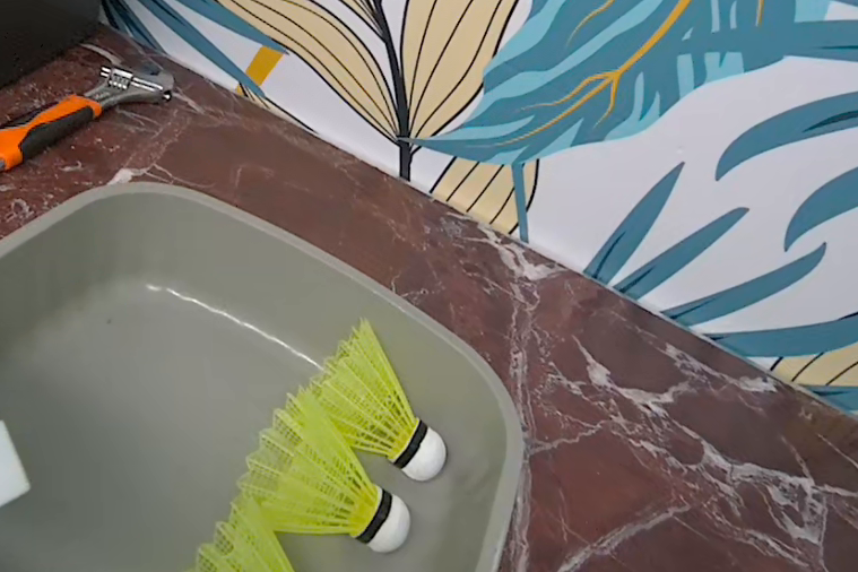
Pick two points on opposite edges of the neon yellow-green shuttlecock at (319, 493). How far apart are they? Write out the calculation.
Physical size ~ 4.6 cm
Edges: (276, 529), (358, 461)
Apparent size = sqrt((358 - 276)**2 + (529 - 461)**2) = 107 px
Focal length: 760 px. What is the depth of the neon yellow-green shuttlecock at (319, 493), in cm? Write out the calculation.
Depth = focal length * physical size / apparent size = 760 * 4.6 / 107 = 32.7 cm
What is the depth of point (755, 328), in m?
0.60
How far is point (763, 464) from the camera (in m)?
0.49
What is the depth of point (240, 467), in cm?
37.8
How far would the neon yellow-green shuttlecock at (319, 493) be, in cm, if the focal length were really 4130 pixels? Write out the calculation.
Depth = focal length * physical size / apparent size = 4130 * 4.6 / 107 = 177.6 cm
